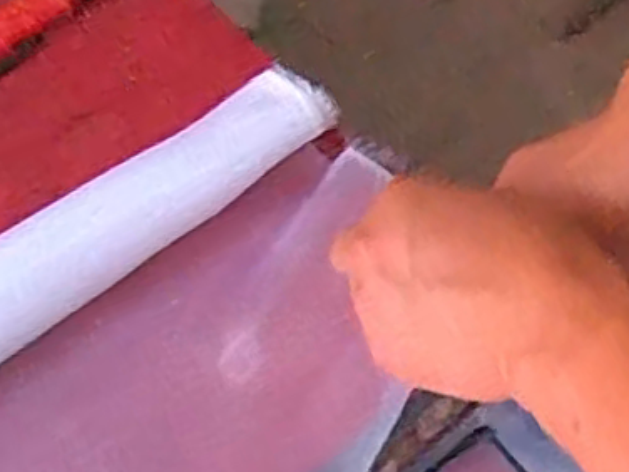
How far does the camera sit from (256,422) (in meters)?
0.53

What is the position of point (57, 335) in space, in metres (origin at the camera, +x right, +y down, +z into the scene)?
(-0.146, 0.057, 0.575)

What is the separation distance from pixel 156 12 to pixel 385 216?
0.37 meters

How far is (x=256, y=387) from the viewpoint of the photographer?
1.781 ft

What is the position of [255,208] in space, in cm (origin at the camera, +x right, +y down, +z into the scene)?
(-3.5, -1.7, 60.1)

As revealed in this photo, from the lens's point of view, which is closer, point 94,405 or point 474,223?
point 474,223

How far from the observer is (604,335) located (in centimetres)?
34.7

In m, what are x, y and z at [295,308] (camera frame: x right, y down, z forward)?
(-0.011, 0.041, 0.557)

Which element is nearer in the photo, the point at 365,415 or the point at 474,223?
the point at 474,223

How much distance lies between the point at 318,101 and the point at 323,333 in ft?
0.47

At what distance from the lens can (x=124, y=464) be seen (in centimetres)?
53.4

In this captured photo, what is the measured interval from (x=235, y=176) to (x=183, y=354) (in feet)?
0.36

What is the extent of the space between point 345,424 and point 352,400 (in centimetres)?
1.2

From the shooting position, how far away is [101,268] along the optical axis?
581mm

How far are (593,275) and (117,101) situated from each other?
41.0 centimetres

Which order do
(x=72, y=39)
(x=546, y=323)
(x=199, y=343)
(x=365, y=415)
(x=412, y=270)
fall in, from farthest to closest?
(x=72, y=39)
(x=199, y=343)
(x=365, y=415)
(x=412, y=270)
(x=546, y=323)

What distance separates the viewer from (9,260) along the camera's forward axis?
1.845 ft

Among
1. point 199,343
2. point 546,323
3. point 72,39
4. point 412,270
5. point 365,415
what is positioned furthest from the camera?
point 72,39

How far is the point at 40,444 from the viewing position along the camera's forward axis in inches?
21.56

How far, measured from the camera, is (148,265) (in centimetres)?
59.2

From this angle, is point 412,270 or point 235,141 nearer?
point 412,270

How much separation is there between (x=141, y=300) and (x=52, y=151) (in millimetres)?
148

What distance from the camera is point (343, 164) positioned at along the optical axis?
0.59 metres
